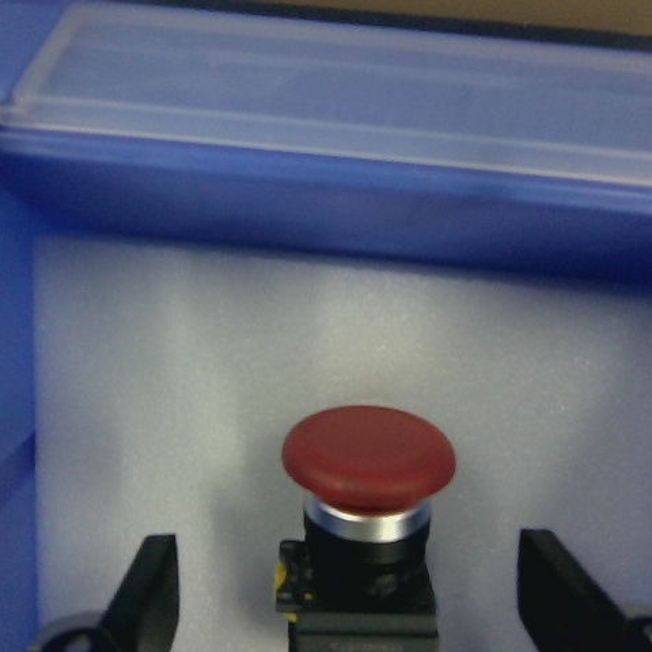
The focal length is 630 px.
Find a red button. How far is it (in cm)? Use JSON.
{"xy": [367, 458], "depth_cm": 14.2}
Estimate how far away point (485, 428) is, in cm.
16.4
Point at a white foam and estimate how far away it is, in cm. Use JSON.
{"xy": [182, 359], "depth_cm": 16.2}
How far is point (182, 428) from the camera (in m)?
0.166
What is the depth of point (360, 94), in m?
0.124
